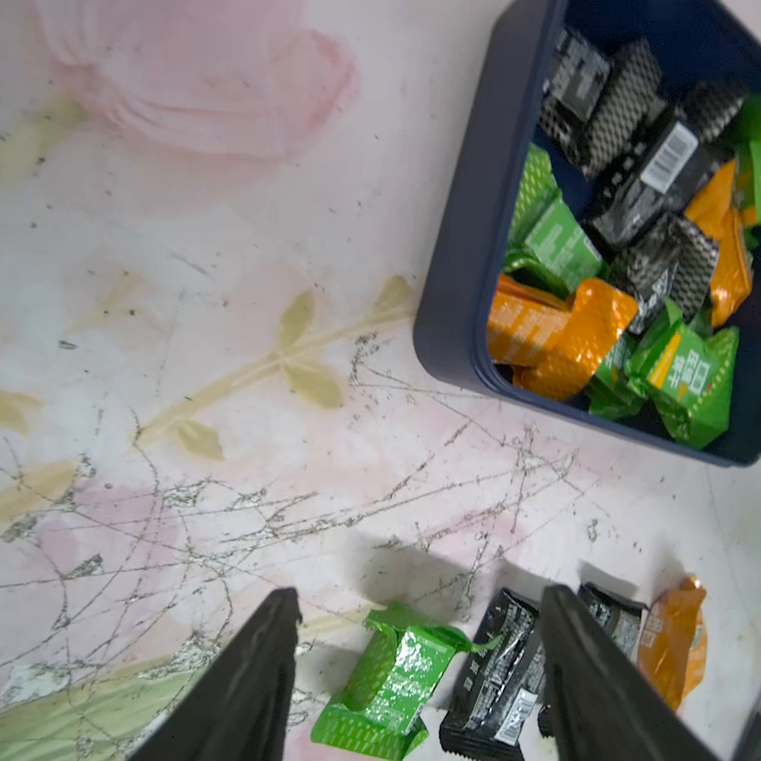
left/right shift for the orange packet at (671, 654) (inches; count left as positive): -6.0
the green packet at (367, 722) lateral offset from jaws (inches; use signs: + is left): 0.9
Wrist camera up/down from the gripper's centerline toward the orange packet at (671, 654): down
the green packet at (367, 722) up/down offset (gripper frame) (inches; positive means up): -5.1
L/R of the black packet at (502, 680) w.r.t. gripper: right
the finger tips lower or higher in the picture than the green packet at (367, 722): higher
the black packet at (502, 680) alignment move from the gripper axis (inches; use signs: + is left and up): (-1.6, -5.5)
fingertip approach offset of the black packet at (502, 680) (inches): 2.5
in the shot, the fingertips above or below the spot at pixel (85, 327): below
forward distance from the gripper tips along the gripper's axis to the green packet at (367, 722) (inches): 1.6
